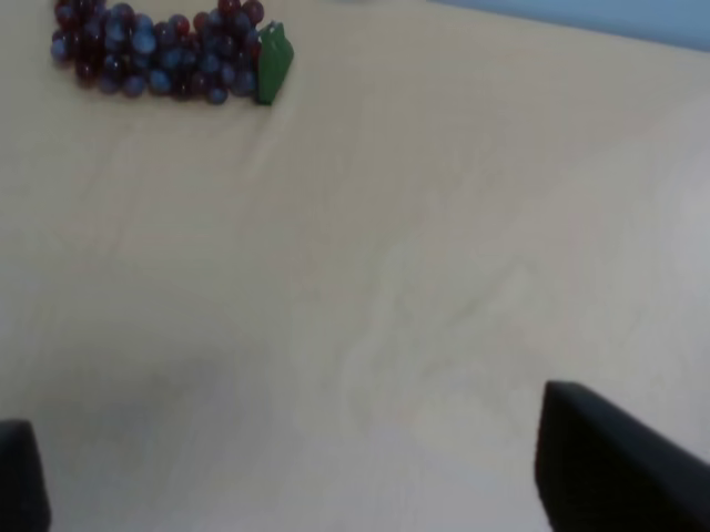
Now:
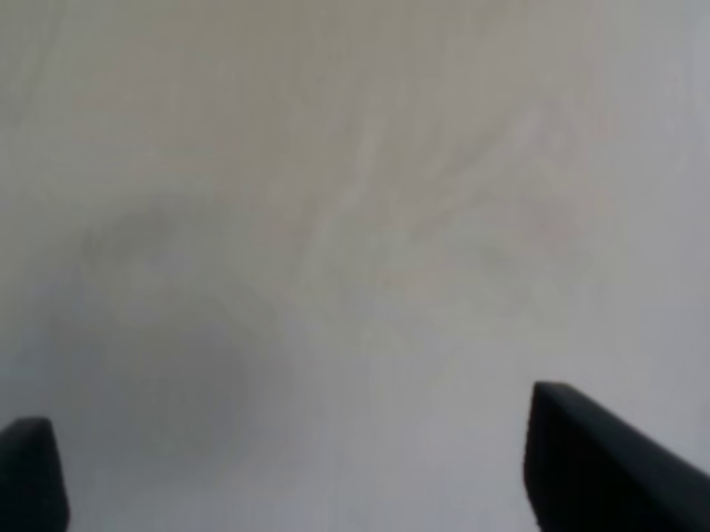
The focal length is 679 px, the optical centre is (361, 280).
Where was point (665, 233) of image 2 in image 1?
[642, 384]
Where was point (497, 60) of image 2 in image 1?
[503, 232]
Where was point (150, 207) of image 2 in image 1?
[218, 350]
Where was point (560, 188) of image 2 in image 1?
[554, 343]
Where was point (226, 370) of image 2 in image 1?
[276, 492]
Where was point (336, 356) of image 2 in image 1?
[366, 482]
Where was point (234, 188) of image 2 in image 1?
[286, 335]
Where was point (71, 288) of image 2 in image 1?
[153, 417]
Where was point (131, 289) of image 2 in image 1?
[201, 419]
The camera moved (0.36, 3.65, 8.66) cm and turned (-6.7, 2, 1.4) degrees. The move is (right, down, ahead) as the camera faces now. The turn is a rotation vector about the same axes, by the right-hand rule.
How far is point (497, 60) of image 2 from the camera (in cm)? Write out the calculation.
In image 1: (503, 232)
Lens distortion: small
With the camera's turn undone = (503, 232) rotated by (6.7, -2, -1.4) degrees = (478, 149)
Shift in y = 149 - 60 = 89 px
Pixels from centre = 149 - 280 = -131 px
Depth = (focal length · move down - pixels from centre · move ahead) / shift = (679 · 3.65 - (-131) · 8.66) / 89 = (2478.35 - (-1134.46)) / 89 = 3612.81 / 89 = 40.6 cm
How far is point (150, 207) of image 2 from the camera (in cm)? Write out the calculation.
In image 1: (218, 350)
Lens distortion: small
With the camera's turn undone = (218, 350) rotated by (6.7, -2, -1.4) degrees = (195, 274)
Shift in y = 274 - 207 = 67 px
Pixels from centre = 274 - 280 = -6 px
Depth = (focal length · move down - pixels from centre · move ahead) / shift = (679 · 3.65 - (-6) · 8.66) / 67 = (2478.35 - (-51.96)) / 67 = 2530.31 / 67 = 37.8 cm
